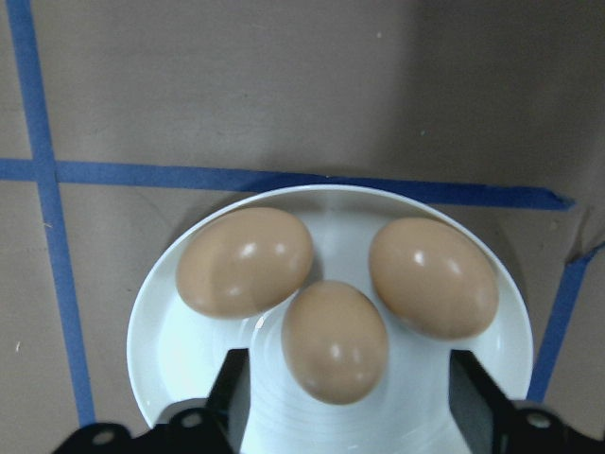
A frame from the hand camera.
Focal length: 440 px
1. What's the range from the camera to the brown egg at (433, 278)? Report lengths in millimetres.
Around 161 millimetres.
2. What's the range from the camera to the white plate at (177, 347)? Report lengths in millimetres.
Around 210 millimetres.
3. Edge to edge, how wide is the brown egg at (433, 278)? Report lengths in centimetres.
It's about 5.5 centimetres across.
